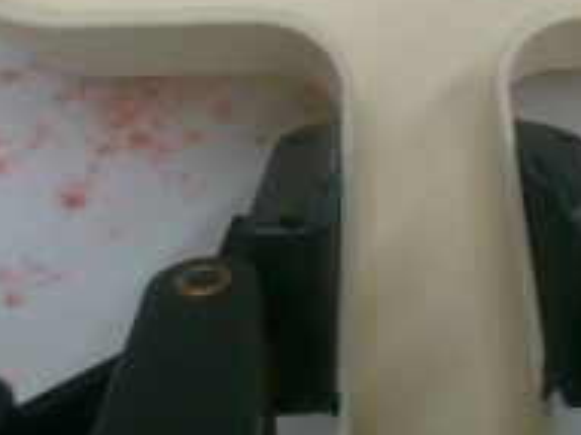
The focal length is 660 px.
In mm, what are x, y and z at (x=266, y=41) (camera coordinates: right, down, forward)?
(-3, -27, 102)

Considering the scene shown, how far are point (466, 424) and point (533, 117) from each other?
0.200 feet

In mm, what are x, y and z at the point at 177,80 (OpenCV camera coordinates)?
(-22, -28, 140)

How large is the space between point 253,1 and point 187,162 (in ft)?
0.11

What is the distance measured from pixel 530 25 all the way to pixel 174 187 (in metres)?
0.07

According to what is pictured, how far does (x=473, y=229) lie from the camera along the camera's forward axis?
0.10 metres

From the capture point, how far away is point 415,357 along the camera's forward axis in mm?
98

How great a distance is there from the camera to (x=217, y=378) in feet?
0.19

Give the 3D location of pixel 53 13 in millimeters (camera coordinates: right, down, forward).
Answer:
(-34, -30, 102)

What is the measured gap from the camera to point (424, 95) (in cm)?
11.1

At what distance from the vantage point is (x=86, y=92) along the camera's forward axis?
142 millimetres

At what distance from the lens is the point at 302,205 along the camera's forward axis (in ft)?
0.26

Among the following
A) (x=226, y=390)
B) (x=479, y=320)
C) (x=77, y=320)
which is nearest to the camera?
(x=226, y=390)

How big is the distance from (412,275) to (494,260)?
1.3 centimetres

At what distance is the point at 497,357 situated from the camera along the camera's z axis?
9.5 cm

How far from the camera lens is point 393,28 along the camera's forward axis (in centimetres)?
11.5

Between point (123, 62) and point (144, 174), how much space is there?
2.7 centimetres

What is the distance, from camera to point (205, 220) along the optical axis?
0.431 feet

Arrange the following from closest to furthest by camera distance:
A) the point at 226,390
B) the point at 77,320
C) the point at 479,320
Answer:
the point at 226,390 < the point at 479,320 < the point at 77,320

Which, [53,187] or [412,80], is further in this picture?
[53,187]

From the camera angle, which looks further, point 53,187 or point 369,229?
point 53,187

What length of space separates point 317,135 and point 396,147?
0.66 inches

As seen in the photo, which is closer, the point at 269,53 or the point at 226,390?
the point at 226,390
